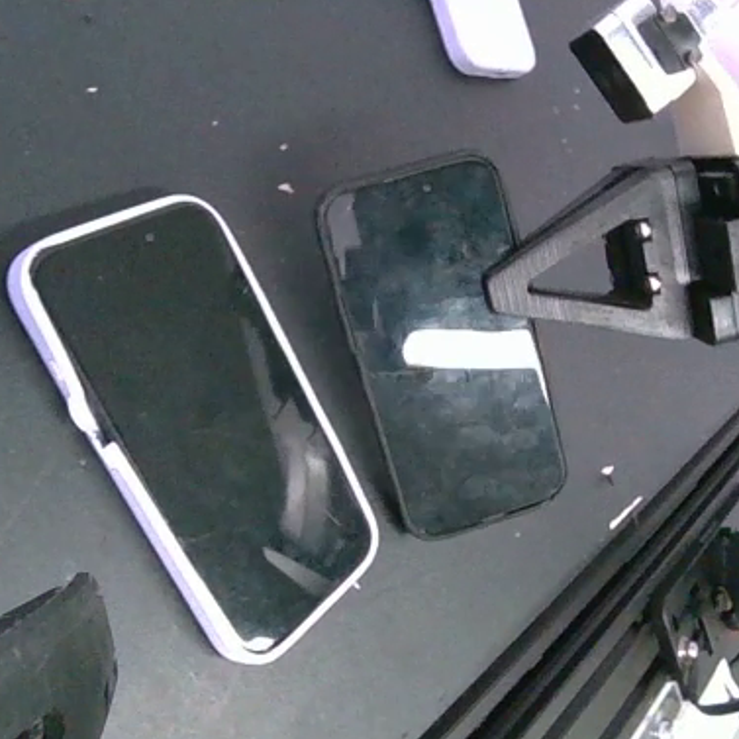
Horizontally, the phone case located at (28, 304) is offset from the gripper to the left.
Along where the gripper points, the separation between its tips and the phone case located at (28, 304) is 129 mm.
